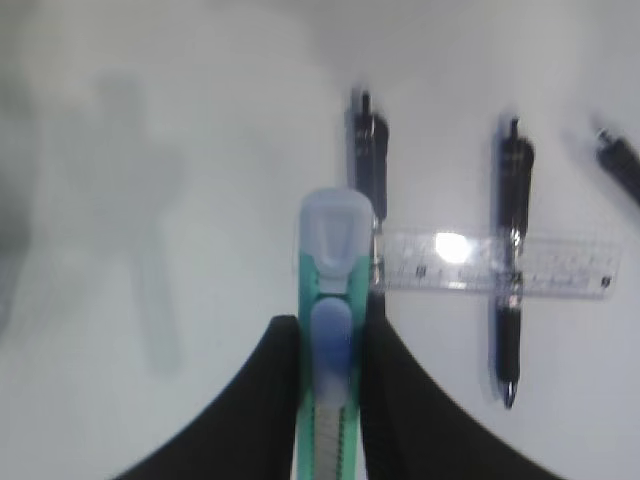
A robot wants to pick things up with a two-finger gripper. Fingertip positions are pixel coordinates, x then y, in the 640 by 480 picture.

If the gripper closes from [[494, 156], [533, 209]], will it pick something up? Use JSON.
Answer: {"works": false, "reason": "slips"}

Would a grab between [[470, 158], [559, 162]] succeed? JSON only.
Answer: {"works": true}

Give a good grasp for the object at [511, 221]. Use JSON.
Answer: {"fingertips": [[480, 184], [547, 182]]}

